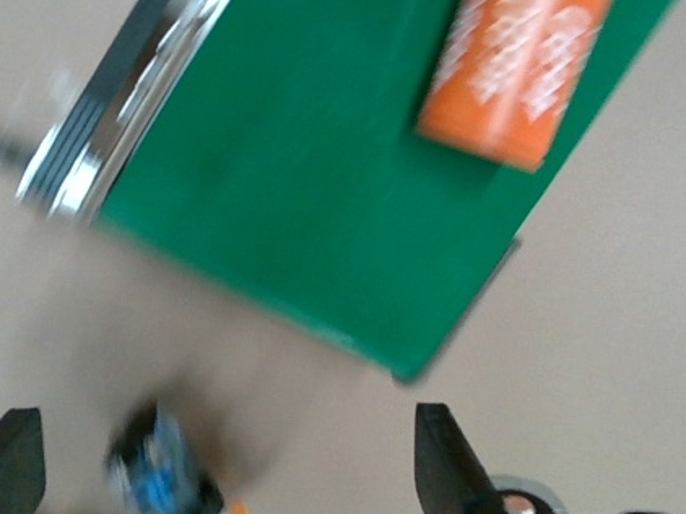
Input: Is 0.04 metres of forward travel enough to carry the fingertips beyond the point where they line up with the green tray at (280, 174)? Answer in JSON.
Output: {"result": false}
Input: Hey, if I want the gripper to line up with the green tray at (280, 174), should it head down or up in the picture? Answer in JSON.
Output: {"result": "up"}
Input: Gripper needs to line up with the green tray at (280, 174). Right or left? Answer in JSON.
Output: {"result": "right"}
